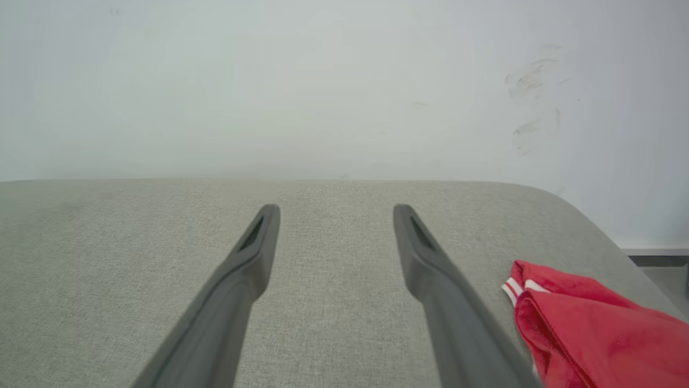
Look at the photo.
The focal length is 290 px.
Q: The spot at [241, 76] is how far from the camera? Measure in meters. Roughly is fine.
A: It's 0.53 meters away.
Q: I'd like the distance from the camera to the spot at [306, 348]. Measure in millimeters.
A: The spot at [306, 348] sits about 208 millimeters away.
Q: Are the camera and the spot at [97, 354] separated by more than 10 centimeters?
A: Yep.
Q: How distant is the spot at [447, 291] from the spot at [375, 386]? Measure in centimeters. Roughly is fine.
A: Just about 16 centimeters.
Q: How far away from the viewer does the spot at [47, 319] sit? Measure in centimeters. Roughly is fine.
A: Looks like 22 centimeters.
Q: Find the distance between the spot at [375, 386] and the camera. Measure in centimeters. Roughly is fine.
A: 19 centimeters.
